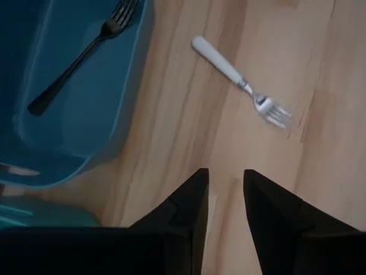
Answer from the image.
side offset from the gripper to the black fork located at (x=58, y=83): 21.0cm to the left
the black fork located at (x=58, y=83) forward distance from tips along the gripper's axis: 23.4cm
